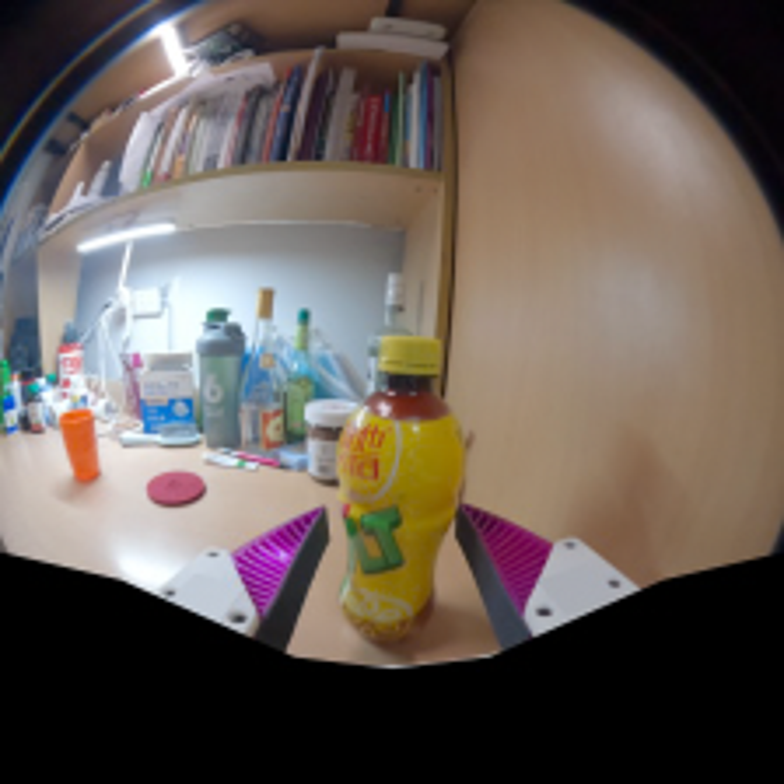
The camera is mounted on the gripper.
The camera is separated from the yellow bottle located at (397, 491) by 129 mm.
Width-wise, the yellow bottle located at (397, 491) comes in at 56 mm.
